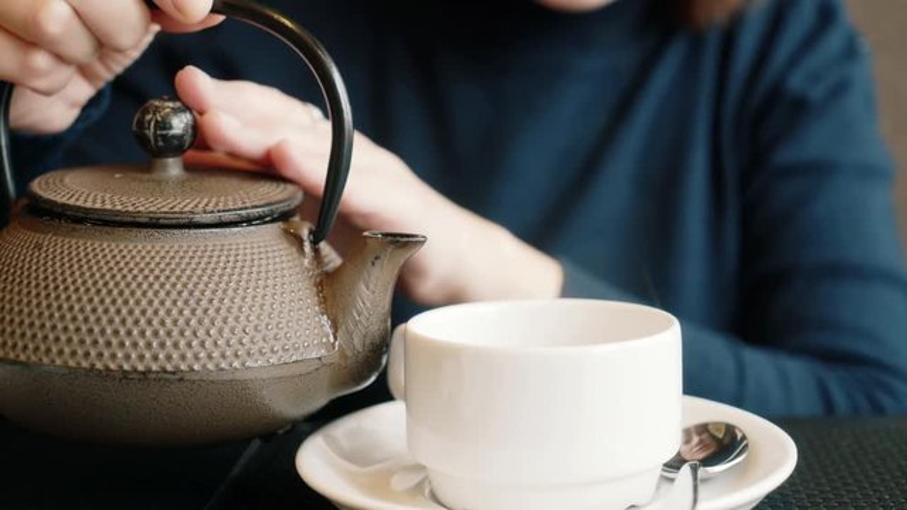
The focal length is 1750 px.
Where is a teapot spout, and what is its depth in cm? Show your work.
Location: (366, 303)
Edge pixels: (345, 393), (383, 233)
Size in pixels = √((383 - 345)² + (393 - 233)²) = 164 px
Physical size ≈ 5.1 cm
Depth = focal length · physical size / size in pixels = 1750 · 5.1 / 164 = 54.4 cm
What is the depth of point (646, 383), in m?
0.485
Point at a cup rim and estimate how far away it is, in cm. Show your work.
Location: (549, 349)
Edge pixels: (407, 326), (679, 329)
Size in pixels = √((679 - 407)² + (329 - 326)²) = 272 px
Physical size ≈ 7.8 cm
Depth = focal length · physical size / size in pixels = 1750 · 7.8 / 272 = 50.2 cm
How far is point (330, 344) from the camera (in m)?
0.533
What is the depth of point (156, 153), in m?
0.556
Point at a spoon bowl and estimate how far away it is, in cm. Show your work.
Location: (709, 449)
Edge pixels: (662, 466), (746, 437)
Size in pixels = √((746 - 662)² + (466 - 437)²) = 89 px
Physical size ≈ 2.7 cm
Depth = focal length · physical size / size in pixels = 1750 · 2.7 / 89 = 53.1 cm
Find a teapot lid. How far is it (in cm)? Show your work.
Location: (165, 183)
Edge pixels: (34, 180), (301, 191)
Size in pixels = √((301 - 34)² + (191 - 180)²) = 267 px
Physical size ≈ 8.2 cm
Depth = focal length · physical size / size in pixels = 1750 · 8.2 / 267 = 53.7 cm
